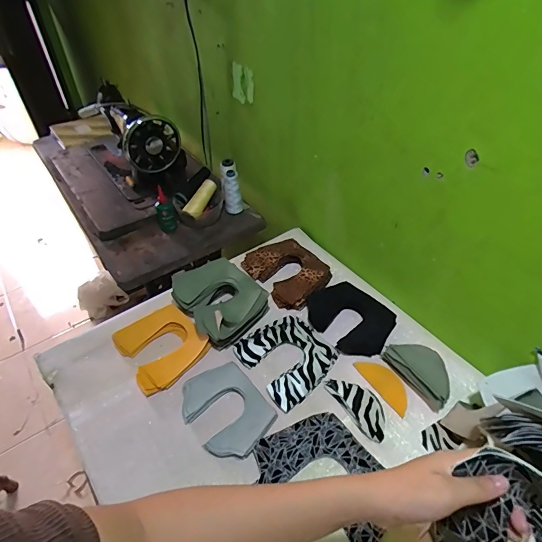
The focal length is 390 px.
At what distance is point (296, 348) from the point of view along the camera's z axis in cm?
70.7

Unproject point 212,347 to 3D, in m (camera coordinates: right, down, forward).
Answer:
(-0.107, 0.140, 0.719)

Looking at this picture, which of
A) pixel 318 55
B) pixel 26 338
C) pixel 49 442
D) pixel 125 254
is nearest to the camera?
pixel 318 55

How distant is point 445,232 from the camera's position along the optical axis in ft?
2.019

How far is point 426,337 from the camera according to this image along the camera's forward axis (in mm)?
719

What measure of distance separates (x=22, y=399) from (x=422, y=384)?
1474 millimetres

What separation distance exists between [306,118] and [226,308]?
407 mm

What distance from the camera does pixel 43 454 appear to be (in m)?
1.372

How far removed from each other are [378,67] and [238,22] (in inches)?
15.44

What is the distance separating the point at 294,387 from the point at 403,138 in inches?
16.90

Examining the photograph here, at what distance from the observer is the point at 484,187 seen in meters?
0.535

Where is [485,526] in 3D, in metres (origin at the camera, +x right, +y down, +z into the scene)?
(0.184, 0.218, 0.337)

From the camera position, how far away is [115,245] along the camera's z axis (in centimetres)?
96.0

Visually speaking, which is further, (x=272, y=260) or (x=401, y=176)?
(x=272, y=260)

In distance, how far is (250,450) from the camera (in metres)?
0.579

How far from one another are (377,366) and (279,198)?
0.478m

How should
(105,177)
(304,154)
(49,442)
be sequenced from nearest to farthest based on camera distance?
(304,154), (105,177), (49,442)

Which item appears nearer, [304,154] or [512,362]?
[512,362]

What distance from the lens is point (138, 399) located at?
2.165 ft

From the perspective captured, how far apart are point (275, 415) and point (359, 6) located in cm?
62.3

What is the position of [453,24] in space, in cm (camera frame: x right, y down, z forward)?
(22.1, -29.8, 47.7)

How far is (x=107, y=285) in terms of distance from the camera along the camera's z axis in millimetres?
1640

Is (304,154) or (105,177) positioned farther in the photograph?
(105,177)
